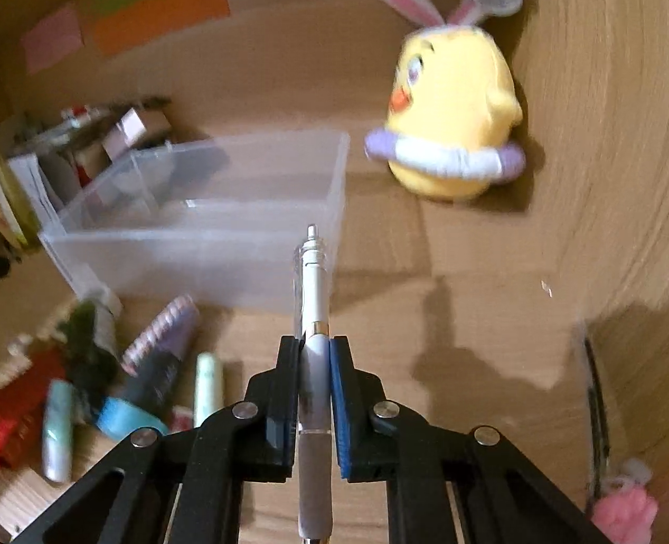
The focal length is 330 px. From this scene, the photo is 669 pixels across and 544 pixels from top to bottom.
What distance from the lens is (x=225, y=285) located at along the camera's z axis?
0.705 ft

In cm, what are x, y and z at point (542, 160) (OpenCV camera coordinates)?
(19.9, -10.2, 25.0)

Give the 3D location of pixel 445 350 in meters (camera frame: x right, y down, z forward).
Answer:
(0.072, 0.050, 0.198)

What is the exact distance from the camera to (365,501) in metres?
0.13

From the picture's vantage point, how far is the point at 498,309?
218mm

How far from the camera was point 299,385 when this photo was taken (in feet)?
0.36

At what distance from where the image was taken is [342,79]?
1.166 ft

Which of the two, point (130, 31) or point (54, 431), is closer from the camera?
point (54, 431)

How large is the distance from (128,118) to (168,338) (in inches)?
12.17

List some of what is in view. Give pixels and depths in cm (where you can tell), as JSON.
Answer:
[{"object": "pink clip", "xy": [624, 510]}, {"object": "white pen", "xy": [314, 307], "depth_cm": 12.8}]

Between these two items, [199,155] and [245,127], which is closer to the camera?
[199,155]

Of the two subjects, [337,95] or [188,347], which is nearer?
[188,347]

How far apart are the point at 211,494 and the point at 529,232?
32.4cm

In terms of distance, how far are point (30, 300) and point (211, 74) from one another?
363mm

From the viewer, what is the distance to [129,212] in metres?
0.32

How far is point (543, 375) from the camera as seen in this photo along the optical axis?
0.569ft

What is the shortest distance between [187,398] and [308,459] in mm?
117

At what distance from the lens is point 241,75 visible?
1.152 ft
